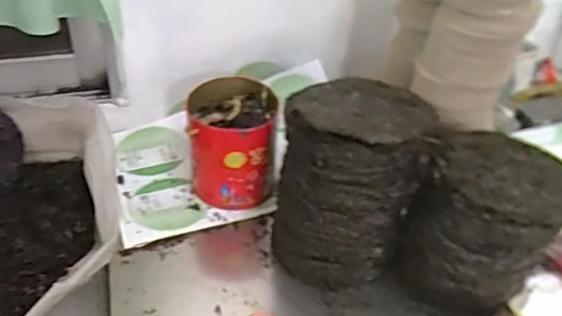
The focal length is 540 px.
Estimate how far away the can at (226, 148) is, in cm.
94.4
